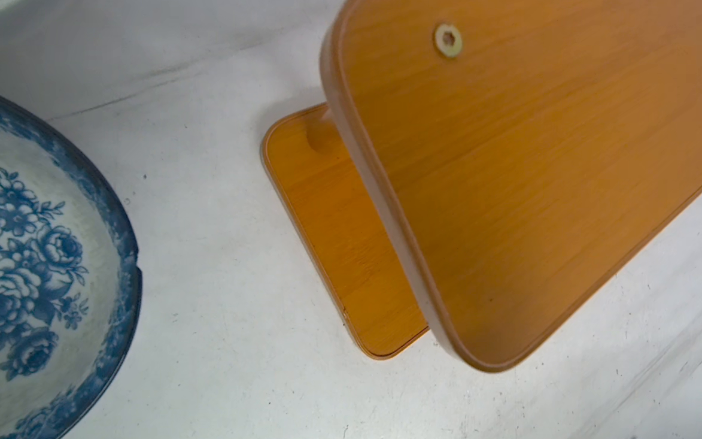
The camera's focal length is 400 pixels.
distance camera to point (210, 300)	21.7 centimetres
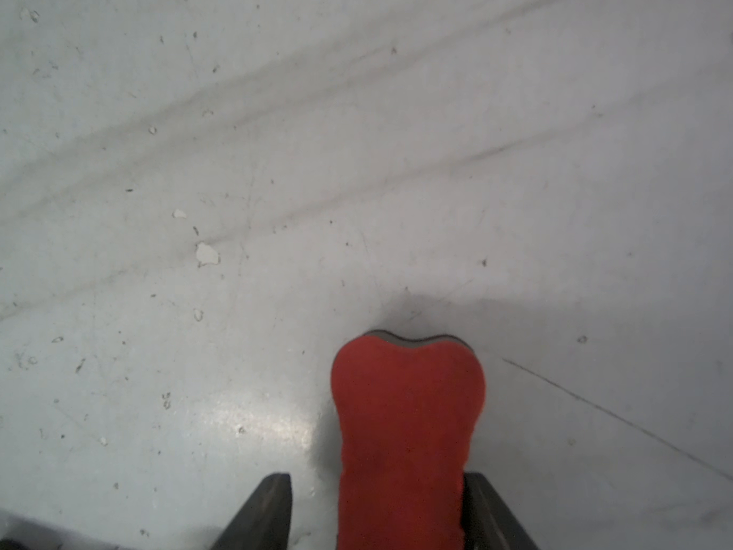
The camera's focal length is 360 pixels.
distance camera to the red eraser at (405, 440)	8.0 centimetres
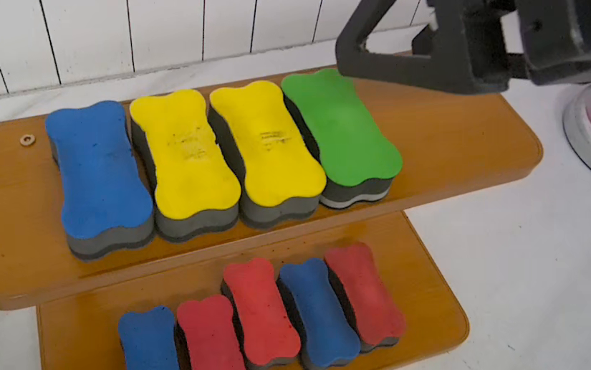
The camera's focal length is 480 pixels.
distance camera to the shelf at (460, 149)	27.1 centimetres
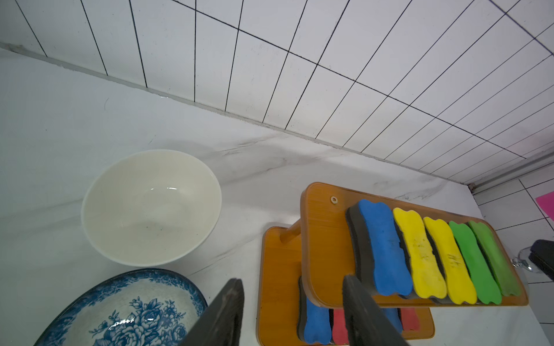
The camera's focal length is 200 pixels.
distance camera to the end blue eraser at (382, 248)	15.0 centimetres
